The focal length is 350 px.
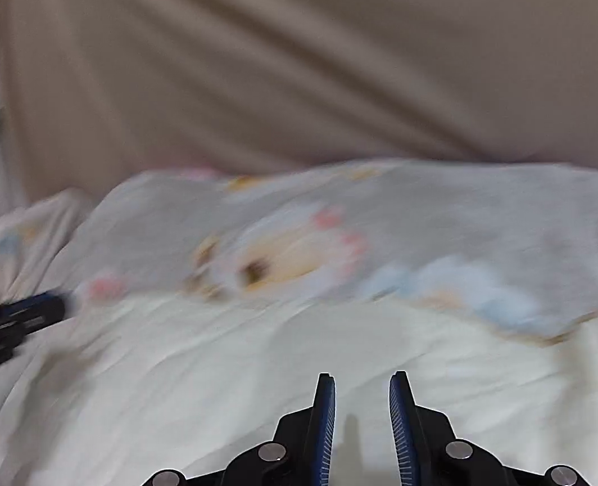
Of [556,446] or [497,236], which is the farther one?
[497,236]

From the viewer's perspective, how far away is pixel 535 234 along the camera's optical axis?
305 millimetres

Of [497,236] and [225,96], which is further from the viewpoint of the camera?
[225,96]

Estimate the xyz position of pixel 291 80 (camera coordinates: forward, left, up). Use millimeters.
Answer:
(464, 18, 231)

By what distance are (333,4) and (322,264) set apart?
0.325 meters

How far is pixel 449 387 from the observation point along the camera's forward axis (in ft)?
0.600

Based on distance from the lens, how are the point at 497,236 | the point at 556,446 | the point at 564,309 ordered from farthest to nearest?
1. the point at 497,236
2. the point at 564,309
3. the point at 556,446

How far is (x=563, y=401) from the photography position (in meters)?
0.142

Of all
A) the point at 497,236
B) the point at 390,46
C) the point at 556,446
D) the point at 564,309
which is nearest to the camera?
the point at 556,446

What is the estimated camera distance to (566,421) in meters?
0.131

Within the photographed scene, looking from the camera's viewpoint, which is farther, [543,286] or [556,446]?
[543,286]

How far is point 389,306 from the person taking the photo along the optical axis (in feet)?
0.835

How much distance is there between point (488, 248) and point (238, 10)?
1.434 ft

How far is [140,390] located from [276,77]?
1.385 feet

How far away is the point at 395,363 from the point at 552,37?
428mm

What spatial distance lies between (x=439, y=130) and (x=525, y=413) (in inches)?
15.71

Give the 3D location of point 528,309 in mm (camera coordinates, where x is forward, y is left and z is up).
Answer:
(243, -188, -50)

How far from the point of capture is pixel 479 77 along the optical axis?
375mm

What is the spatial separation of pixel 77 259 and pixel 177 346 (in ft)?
1.383

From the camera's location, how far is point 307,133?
51.8cm

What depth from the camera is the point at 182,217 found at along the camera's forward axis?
55.8 centimetres

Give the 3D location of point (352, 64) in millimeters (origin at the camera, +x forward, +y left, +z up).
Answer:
(422, -60, 238)

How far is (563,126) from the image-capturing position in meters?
0.362
